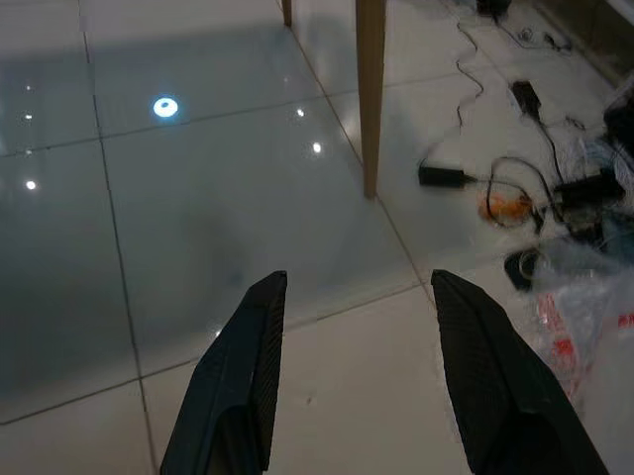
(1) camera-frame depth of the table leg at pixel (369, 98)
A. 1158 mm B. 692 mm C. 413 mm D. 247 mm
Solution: B
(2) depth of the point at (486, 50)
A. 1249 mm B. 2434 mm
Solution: A
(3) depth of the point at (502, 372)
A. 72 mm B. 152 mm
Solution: A
